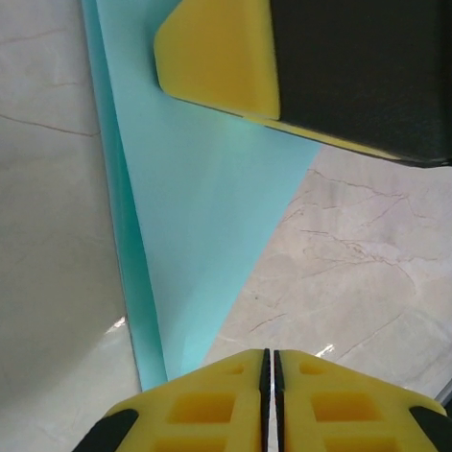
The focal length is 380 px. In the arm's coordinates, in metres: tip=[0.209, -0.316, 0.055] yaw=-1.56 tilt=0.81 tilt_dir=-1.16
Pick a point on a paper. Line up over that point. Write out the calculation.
Paper: pixel (199, 206)
Where the gripper would land: (186, 322)
Gap right in the image ≈ 0.006 m
Gap up in the image ≈ 0.037 m
Image right, in the arm's axes = (cos(yaw), sin(yaw)) = (cos(-1.56), sin(-1.56)) = (0.011, -1.000)
Image up, in the arm's axes = (-sin(yaw), cos(yaw)) = (1.000, 0.011)
Move = gap right × image right + gap up × image up = 0.006 × (0.011, -1.000) + 0.037 × (1.000, 0.011) = (0.037, -0.006) m
Goal = tip + move = (0.209, -0.316) + (0.037, -0.006) = (0.246, -0.322) m
Distance to move = √(0.037² + (-0.006)²) = 0.037 m
Lined up already (within 0.02 m)? 0.037 ≥ 0.02, so no
